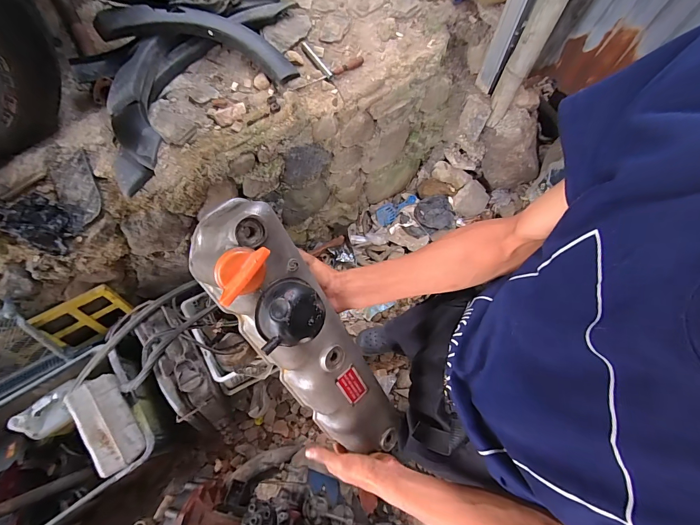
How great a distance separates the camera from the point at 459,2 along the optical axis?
4.168 feet

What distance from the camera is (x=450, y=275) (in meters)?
0.45

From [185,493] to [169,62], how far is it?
1.32 m

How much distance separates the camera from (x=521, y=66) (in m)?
1.17

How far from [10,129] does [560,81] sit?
1.80 meters

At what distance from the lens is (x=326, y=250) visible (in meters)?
1.62

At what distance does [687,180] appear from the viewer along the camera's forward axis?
0.19 metres

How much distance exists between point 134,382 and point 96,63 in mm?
1023

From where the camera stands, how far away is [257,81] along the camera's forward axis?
113.4 centimetres

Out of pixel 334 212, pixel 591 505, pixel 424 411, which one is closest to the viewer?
pixel 591 505

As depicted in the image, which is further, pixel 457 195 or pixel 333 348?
pixel 457 195

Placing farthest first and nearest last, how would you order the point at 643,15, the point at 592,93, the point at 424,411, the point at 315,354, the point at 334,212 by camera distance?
the point at 334,212
the point at 643,15
the point at 424,411
the point at 315,354
the point at 592,93

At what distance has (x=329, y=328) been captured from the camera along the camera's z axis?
474mm

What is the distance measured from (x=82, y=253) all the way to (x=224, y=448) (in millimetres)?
891

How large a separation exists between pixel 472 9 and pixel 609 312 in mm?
1496

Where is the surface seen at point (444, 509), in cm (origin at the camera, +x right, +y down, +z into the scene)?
(11.9, 31.0, 41.6)

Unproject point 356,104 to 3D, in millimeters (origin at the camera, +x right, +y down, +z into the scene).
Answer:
(24, -575, 1187)

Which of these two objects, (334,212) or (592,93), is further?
(334,212)

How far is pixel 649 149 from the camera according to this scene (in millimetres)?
210

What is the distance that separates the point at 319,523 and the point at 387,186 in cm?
133.5

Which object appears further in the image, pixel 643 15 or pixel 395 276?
pixel 643 15

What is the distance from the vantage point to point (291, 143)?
114.9 centimetres

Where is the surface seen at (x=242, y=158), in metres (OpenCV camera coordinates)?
(-0.353, -0.344, 1.092)
